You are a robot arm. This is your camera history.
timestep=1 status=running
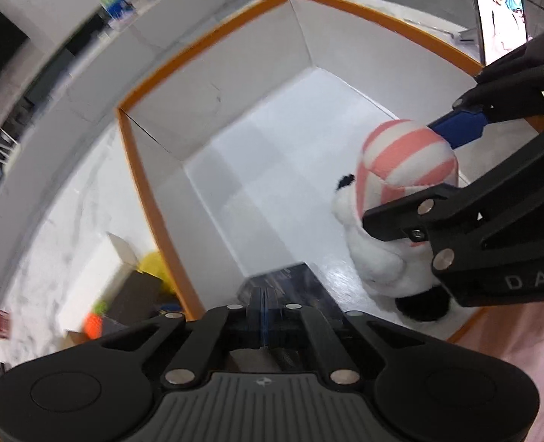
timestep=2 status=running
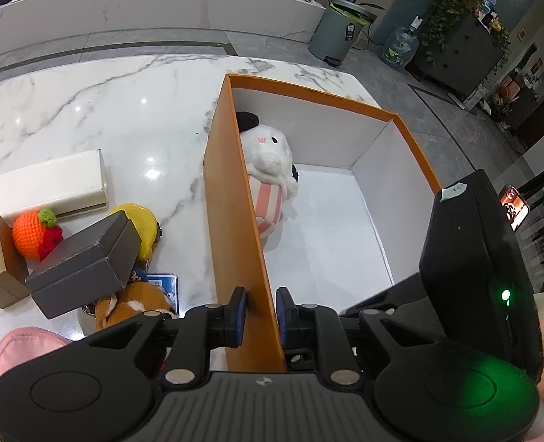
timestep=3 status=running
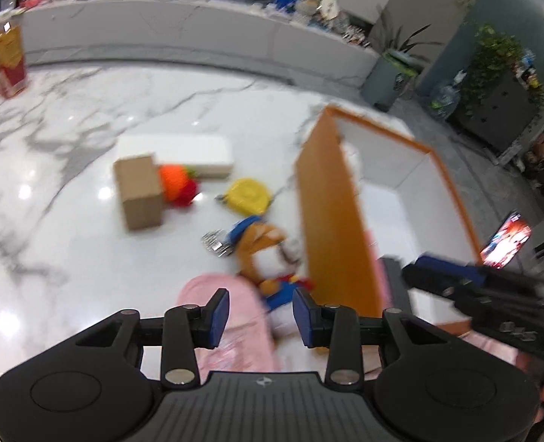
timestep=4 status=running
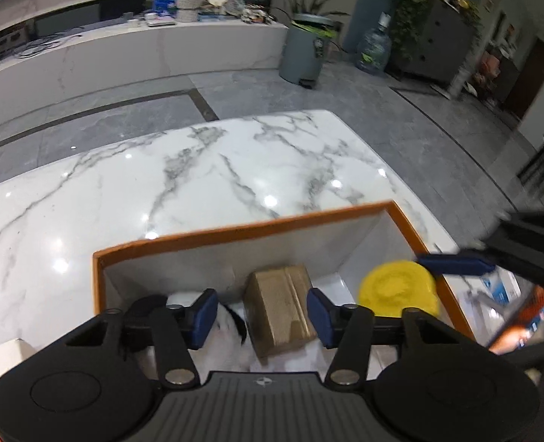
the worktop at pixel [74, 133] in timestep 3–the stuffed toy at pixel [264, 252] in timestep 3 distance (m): 0.34
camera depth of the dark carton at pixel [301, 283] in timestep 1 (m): 0.19
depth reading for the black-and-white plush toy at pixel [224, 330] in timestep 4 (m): 0.17
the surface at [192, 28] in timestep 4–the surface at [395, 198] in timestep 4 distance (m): 1.38
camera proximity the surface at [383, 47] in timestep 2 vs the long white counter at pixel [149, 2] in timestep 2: long white counter at pixel [149, 2] in timestep 2
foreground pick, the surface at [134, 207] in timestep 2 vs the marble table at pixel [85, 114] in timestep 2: surface at [134, 207] in timestep 2
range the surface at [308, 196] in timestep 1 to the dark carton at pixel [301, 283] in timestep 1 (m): 0.09
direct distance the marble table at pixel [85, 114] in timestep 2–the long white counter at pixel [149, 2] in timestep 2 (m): 1.33
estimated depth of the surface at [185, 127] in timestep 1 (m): 0.29
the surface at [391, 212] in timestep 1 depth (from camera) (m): 0.11
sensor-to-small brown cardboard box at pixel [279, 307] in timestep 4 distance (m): 0.20
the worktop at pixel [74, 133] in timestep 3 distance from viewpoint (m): 0.33
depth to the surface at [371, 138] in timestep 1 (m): 0.12
